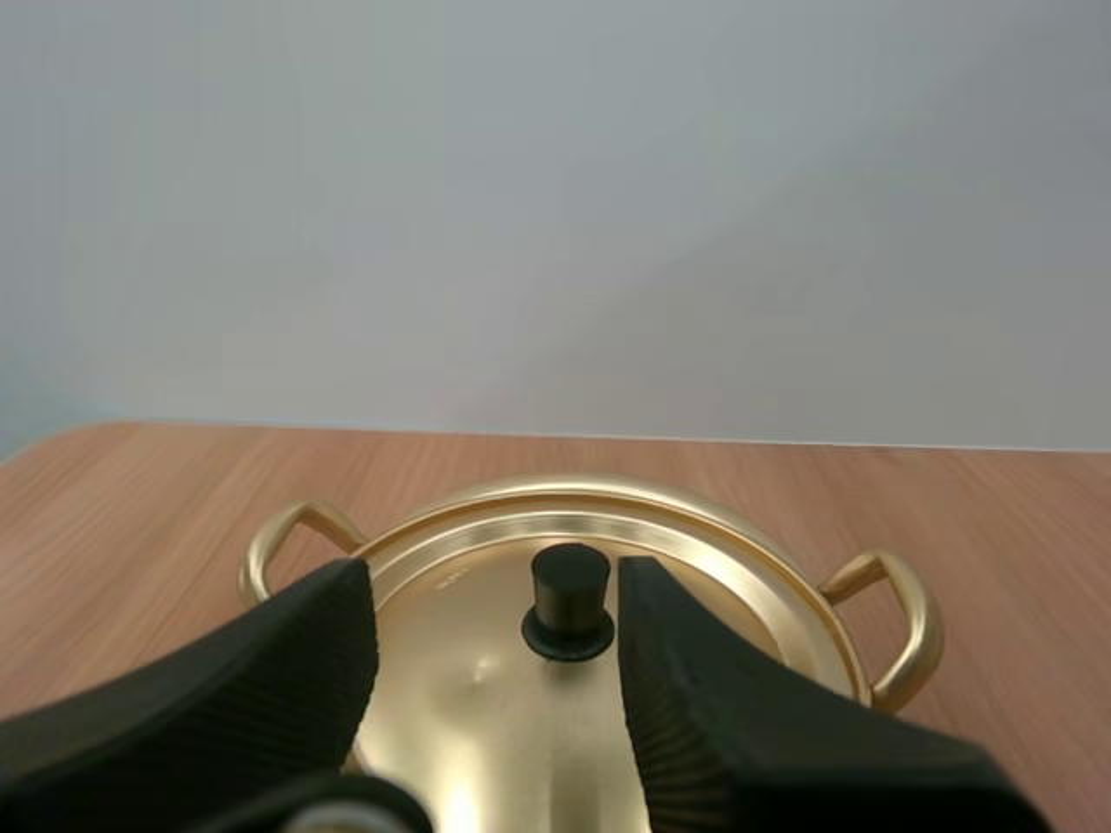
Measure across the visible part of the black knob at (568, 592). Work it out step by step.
Real size ≈ 3.4 cm
Opposite edges: (568, 544), (568, 660)
Size in the image = 660 − 544 = 116 px
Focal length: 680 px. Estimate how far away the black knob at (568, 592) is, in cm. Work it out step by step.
Depth = focal length × real size ÷ size in the image = 680 × 3.4 ÷ 116 = 19.9 cm
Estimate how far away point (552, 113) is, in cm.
34.7
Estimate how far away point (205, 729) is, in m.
0.070
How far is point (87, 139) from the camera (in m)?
0.358
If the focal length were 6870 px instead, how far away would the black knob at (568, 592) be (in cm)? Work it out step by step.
Depth = focal length × real size ÷ size in the image = 6870 × 3.4 ÷ 116 = 201.4 cm
